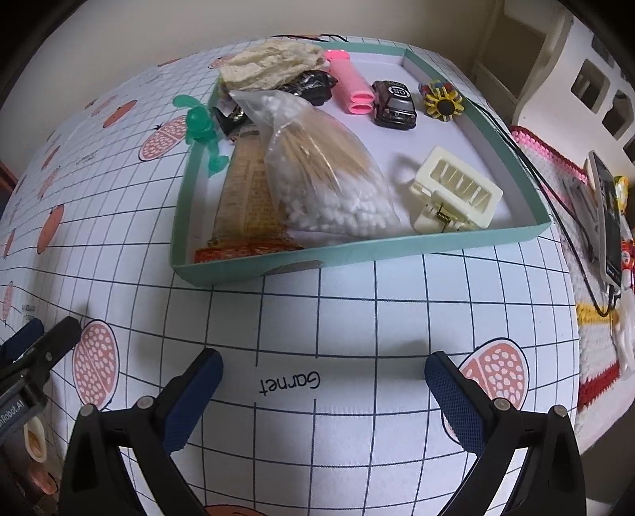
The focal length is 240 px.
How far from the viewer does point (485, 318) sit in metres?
0.119

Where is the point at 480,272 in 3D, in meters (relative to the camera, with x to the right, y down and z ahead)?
(0.098, -0.005, 0.128)

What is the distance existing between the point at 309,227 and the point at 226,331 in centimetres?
6.9

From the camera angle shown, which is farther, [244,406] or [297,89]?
[297,89]

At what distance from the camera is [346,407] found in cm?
10.6

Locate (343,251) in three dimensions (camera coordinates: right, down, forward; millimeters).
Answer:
(10, -13, 113)

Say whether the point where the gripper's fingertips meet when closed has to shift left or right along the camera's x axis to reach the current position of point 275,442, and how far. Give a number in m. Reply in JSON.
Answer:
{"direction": "left", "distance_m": 0.024}

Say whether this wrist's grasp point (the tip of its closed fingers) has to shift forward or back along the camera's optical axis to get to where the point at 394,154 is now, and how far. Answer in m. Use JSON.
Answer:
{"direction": "forward", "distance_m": 0.027}

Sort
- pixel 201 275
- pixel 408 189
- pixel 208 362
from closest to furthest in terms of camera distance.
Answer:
pixel 208 362 → pixel 201 275 → pixel 408 189

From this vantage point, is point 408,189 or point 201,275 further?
point 408,189

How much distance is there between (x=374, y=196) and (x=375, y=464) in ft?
0.444

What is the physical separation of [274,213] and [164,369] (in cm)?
10.7

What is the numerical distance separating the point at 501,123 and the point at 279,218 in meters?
0.294

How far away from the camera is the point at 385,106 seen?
0.151 m

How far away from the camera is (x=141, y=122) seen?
0.198m

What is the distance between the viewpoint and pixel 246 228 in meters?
0.121

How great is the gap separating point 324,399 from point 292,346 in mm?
30

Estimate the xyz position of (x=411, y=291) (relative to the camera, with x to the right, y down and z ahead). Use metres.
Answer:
(0.048, 0.006, 0.125)

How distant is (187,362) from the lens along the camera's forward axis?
112mm

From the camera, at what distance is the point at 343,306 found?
0.402 feet

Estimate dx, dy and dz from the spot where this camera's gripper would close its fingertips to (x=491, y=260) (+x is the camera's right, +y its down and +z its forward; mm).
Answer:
(108, -49, 1)

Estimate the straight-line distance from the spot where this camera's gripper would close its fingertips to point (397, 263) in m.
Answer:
0.061

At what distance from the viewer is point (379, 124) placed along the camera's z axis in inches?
6.55

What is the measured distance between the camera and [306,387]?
11.0 cm

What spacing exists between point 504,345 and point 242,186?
181 millimetres

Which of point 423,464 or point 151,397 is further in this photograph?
point 423,464

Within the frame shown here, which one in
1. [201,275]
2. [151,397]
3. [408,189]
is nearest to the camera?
[151,397]
